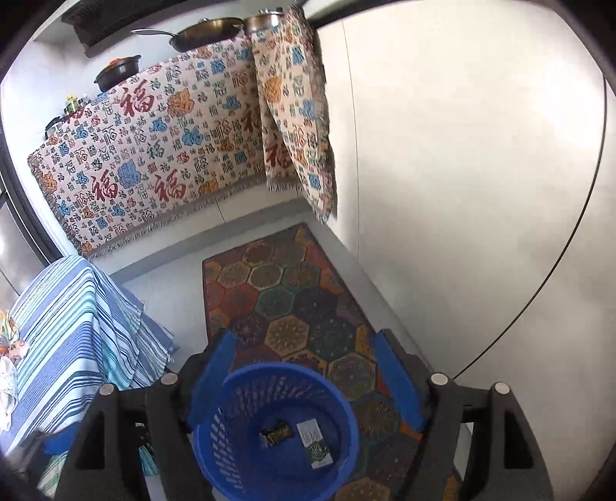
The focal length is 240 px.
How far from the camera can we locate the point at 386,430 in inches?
17.21

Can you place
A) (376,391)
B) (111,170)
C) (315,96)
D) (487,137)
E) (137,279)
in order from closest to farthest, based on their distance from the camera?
1. (487,137)
2. (315,96)
3. (376,391)
4. (111,170)
5. (137,279)

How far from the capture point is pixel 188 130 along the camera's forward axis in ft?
2.067

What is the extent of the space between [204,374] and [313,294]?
68.0 centimetres

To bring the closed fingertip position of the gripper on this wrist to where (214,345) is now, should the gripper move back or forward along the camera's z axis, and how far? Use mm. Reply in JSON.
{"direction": "back", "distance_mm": 37}

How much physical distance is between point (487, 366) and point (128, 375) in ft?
1.966

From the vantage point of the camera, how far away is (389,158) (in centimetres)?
36.3

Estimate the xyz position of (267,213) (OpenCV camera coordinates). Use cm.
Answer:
(-15.9, -23.2, 100.0)

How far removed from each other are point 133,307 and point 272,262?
523 millimetres

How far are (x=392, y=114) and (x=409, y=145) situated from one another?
0.060 meters

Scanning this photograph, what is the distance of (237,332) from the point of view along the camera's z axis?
27.02 inches

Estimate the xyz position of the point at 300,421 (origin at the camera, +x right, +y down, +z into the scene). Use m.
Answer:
(-0.009, 0.339, 0.446)

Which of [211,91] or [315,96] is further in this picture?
[211,91]

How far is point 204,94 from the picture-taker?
0.568 meters

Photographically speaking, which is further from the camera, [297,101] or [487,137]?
[297,101]

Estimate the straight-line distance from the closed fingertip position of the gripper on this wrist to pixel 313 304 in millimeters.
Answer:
602

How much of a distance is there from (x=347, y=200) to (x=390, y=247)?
0.185m

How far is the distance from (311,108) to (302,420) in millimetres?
722

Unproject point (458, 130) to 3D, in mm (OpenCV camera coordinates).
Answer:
(189, -167, 209)

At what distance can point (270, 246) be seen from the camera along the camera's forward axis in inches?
37.29

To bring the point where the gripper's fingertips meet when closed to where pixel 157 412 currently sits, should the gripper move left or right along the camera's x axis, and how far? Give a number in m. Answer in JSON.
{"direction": "left", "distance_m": 0.046}

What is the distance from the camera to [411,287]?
17.80 inches

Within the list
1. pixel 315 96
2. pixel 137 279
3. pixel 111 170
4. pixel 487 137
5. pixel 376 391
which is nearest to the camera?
pixel 487 137

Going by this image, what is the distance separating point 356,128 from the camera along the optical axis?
41.1 cm

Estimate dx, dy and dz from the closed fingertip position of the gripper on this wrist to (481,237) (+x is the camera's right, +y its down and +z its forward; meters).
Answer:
(0.230, -0.075, 0.116)

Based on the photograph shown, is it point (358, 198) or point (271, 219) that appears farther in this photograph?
point (271, 219)

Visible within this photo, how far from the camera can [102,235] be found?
0.706 m
